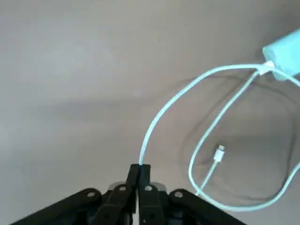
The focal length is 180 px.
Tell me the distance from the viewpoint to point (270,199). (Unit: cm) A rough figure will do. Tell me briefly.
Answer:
Point (270,199) appears at a camera distance of 26 cm.
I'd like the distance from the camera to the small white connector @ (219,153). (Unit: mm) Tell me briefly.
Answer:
Measured from the camera, the small white connector @ (219,153) is 255 mm away.
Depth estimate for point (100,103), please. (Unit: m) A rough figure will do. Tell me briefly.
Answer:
In camera coordinates, point (100,103) has a depth of 0.28 m.
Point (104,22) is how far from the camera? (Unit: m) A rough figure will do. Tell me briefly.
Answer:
The z-distance from the camera to point (104,22) is 0.25 m.
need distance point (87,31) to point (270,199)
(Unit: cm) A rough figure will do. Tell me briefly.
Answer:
Between point (87,31) and point (270,199), the distance is 35 cm.
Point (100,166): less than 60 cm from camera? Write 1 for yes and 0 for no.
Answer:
1
